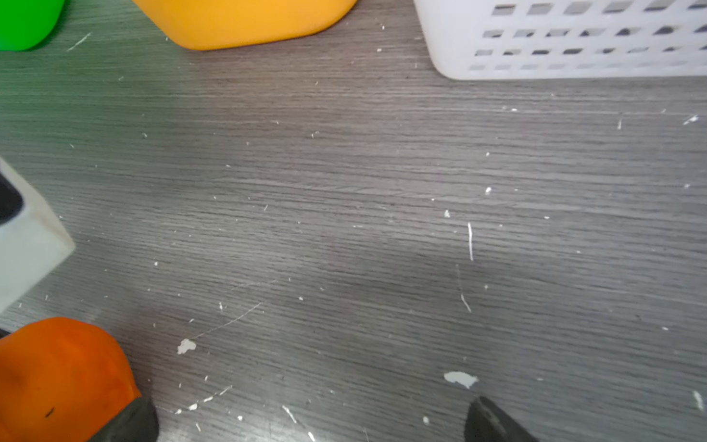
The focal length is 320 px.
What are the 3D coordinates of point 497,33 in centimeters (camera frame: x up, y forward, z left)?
(6.6, 13.0, -5.3)

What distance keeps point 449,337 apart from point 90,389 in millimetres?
153

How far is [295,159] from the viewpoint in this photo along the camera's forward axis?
0.594ft

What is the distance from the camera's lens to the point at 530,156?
0.163m

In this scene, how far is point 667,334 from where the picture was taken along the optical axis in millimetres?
139

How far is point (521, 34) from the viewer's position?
13.1 cm

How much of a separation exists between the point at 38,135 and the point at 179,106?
0.123 m

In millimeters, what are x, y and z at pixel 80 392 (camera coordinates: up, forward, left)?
(-64, 116, 110)

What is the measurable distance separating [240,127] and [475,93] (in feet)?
0.434

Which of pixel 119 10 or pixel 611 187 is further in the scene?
pixel 119 10

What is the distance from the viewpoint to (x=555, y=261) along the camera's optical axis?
15.1 centimetres

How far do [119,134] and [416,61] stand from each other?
0.197 m

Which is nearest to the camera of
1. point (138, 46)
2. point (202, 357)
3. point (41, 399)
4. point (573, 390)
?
point (41, 399)

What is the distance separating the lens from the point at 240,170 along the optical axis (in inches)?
7.27

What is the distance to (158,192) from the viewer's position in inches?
7.45

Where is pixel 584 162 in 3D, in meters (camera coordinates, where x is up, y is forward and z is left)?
(0.024, 0.159, -0.102)

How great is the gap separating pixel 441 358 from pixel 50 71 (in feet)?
1.103

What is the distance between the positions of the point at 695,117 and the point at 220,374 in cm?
24.2

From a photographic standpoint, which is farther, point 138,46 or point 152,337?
point 138,46

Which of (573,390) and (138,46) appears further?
(138,46)

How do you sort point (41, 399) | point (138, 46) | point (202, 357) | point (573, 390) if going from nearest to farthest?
point (41, 399)
point (573, 390)
point (202, 357)
point (138, 46)

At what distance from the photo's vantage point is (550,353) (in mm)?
142

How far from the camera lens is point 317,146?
0.181 m
